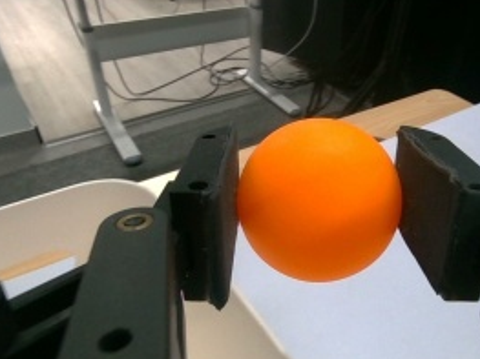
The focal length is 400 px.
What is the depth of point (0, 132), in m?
1.56
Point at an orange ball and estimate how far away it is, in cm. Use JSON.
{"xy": [320, 194], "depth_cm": 9.8}
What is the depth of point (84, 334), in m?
0.05
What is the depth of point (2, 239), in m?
0.20
